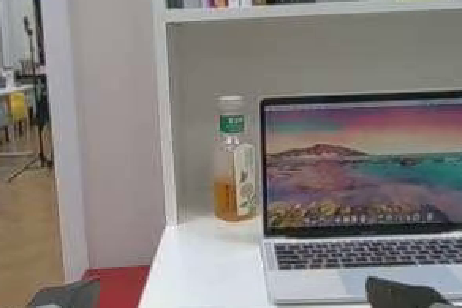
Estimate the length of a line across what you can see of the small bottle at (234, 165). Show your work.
Actual size ≈ 19.9 cm
Endpoints: (234, 97), (234, 220)
Apparent size = 220 - 97 = 123 px
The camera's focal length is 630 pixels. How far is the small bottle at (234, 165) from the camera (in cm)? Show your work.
Depth = focal length * actual size / apparent size = 630 * 19.9 / 123 = 101.9 cm
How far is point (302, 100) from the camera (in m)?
0.834
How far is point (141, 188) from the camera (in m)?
1.256
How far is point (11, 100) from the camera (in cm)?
666.2
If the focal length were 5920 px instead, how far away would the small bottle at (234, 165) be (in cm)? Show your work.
Depth = focal length * actual size / apparent size = 5920 * 19.9 / 123 = 957.8 cm
